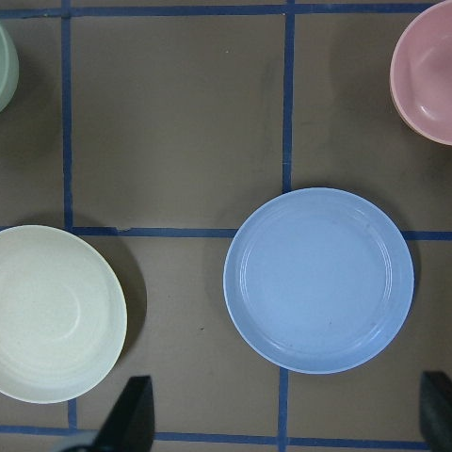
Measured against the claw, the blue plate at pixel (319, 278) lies right.
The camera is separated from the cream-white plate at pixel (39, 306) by 50 centimeters.
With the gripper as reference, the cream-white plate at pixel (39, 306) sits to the left.
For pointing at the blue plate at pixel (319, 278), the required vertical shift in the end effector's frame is down.
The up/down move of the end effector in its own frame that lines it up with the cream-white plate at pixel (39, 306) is 7 centimeters down.
